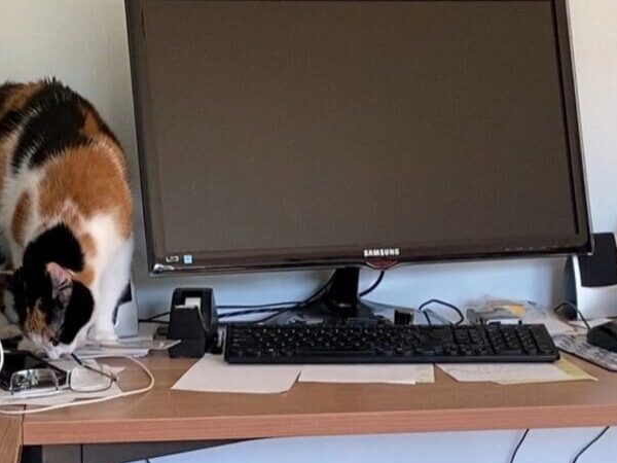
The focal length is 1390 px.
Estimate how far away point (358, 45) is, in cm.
194.4
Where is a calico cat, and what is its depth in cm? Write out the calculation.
Position in the image: (42, 213)
Edge pixels: (20, 83), (65, 353)
Apparent span = sqrt((65 - 20)^2 + (353 - 83)^2) = 274 px
Physical span ≈ 38.5 cm
Distance from the camera = focal length * physical span / apparent span = 1390 * 38.5 / 274 = 195.3 cm
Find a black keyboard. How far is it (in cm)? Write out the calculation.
Position in the image: (389, 345)
Edge pixels: (225, 345), (552, 345)
Apparent span = 552 - 225 = 327 px
Physical span ≈ 42.7 cm
Distance from the camera = focal length * physical span / apparent span = 1390 * 42.7 / 327 = 181.5 cm
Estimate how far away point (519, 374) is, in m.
1.737
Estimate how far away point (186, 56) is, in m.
1.917
